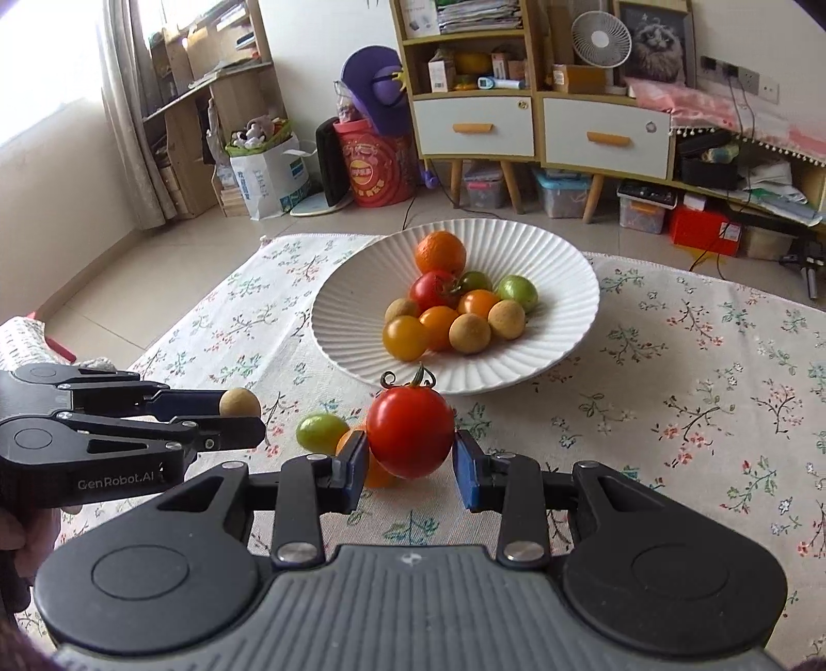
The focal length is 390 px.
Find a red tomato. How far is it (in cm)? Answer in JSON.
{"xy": [408, 420], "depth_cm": 12.9}
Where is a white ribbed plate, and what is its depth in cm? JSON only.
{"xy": [351, 304], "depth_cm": 29.4}
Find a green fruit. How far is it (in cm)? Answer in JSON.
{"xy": [514, 287], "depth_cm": 25.3}
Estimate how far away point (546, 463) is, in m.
0.199
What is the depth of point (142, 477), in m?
0.109
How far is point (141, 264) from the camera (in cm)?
153.1
